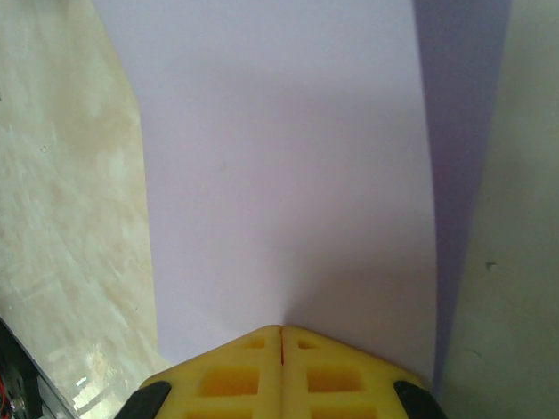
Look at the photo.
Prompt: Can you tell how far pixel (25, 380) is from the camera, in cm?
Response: 27.4 centimetres.

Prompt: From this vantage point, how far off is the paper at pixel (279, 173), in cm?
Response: 8.4 centimetres.

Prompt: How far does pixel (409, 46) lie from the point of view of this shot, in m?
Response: 0.061 metres.

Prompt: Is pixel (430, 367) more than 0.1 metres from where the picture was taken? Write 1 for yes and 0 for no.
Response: 0

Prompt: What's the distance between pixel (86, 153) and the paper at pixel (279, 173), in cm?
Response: 10.1 centimetres.

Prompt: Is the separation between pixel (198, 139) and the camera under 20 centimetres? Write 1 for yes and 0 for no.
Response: 1

